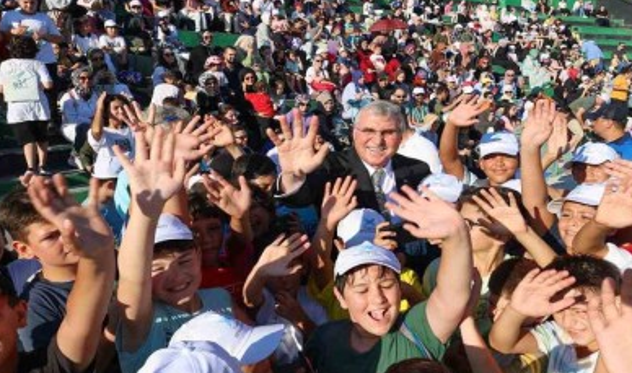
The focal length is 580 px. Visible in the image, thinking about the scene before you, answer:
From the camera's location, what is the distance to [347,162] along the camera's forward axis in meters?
4.79

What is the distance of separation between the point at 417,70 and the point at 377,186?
16.8m

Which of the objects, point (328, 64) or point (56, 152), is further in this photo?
point (328, 64)

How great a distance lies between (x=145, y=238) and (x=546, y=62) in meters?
25.5

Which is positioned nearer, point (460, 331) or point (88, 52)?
point (460, 331)

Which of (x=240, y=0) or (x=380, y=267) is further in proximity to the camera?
(x=240, y=0)

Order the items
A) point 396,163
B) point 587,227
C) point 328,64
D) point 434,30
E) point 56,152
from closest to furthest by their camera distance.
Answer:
point 587,227 → point 396,163 → point 56,152 → point 328,64 → point 434,30

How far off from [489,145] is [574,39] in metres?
30.7

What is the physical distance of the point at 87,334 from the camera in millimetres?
1994

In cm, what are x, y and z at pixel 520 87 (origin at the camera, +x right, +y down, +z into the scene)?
(856, -415, 2325)

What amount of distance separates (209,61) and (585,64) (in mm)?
21369

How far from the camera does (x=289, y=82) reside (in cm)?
1443

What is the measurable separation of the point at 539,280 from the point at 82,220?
175cm

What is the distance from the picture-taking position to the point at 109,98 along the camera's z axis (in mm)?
7157

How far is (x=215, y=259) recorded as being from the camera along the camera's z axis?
3545mm

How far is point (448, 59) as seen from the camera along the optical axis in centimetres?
2324

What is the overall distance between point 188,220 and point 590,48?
29.7 metres

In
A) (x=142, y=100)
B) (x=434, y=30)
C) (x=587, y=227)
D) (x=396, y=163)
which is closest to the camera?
(x=587, y=227)

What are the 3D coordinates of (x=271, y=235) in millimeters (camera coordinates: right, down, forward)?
(-279, 318, 3832)

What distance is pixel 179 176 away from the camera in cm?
234

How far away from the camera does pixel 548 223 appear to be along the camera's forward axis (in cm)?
375

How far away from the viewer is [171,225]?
9.12ft

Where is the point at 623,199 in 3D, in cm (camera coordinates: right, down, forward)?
(163, 7, 291)
